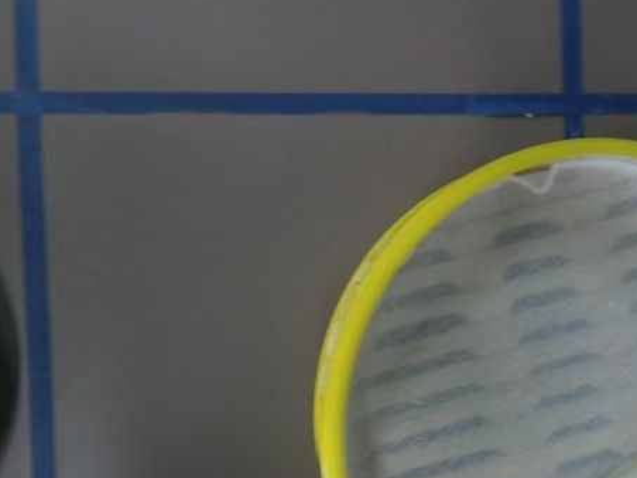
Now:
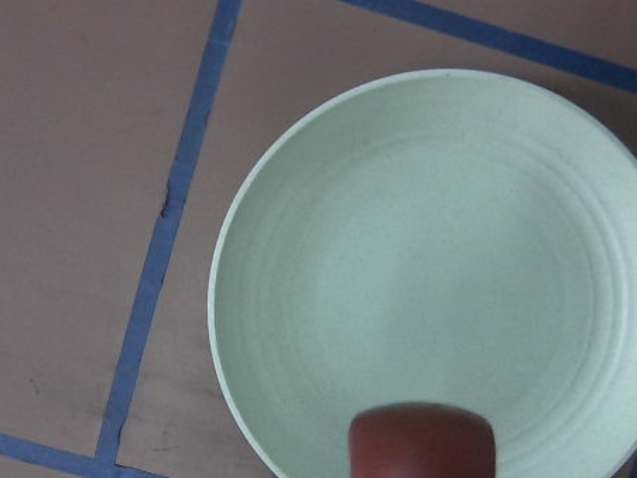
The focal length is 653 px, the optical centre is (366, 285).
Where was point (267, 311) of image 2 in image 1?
out of view
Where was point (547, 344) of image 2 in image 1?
out of view
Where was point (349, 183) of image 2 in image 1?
out of view
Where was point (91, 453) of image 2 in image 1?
out of view
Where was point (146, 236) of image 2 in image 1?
out of view
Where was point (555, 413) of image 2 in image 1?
out of view
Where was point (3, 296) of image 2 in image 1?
out of view
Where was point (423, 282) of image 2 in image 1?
out of view
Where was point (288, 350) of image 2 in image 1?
out of view
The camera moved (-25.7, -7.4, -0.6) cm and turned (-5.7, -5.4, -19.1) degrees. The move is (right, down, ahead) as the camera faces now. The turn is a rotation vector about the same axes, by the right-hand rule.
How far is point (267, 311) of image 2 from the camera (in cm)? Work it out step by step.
In image 1: out of view, so can't triangulate
Depth ≈ 29.0 cm
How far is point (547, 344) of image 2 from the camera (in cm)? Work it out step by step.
In image 1: out of view, so can't triangulate
Depth ≈ 29.5 cm
